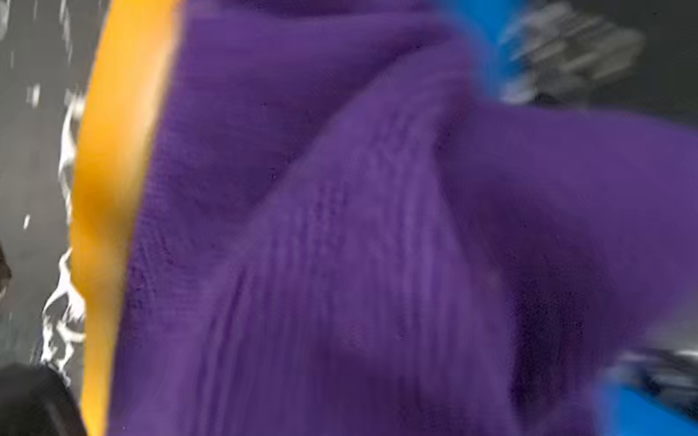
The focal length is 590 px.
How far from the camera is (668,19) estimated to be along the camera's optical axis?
0.444ft

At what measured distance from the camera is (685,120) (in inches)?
5.46

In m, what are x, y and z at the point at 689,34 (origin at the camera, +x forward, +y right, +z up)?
(0.135, 0.074, 0.038)

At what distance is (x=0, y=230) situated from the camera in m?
0.197

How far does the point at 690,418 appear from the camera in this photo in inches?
5.96

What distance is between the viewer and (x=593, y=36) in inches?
5.49

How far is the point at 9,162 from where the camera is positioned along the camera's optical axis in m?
0.189

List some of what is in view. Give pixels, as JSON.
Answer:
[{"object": "sole", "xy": [144, 55]}]

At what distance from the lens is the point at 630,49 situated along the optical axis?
138mm

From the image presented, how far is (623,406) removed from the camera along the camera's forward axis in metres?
0.150
